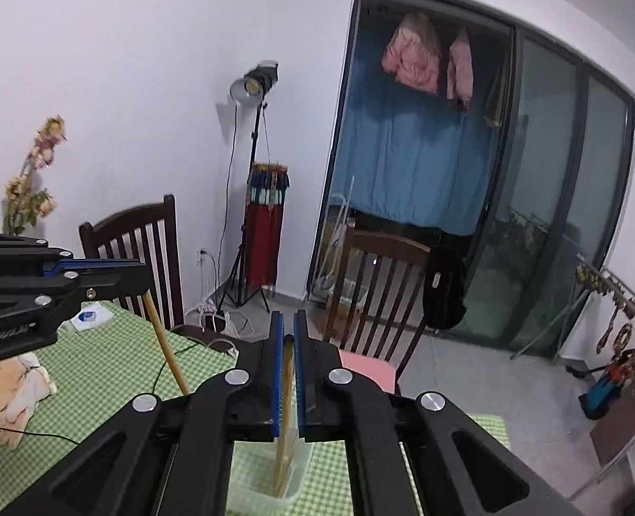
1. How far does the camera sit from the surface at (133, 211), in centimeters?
81 cm
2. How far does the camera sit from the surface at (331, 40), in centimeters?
140 cm
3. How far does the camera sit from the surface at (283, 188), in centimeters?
161 cm
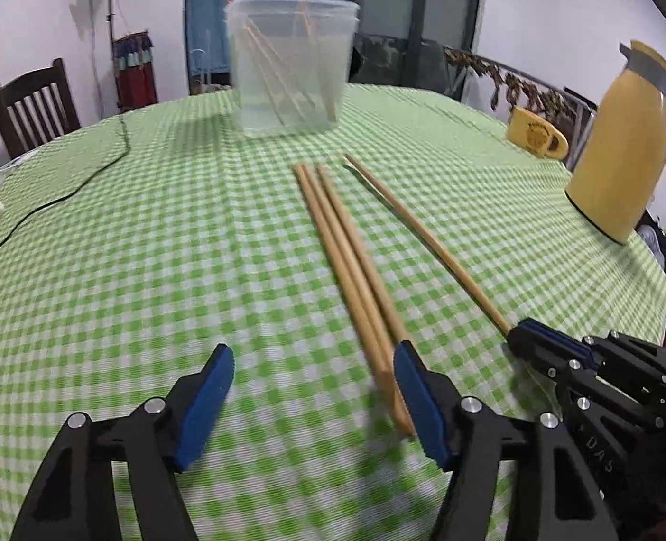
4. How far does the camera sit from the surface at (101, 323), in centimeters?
13 cm
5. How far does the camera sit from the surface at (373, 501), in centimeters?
9 cm
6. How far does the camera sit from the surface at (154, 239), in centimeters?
18 cm
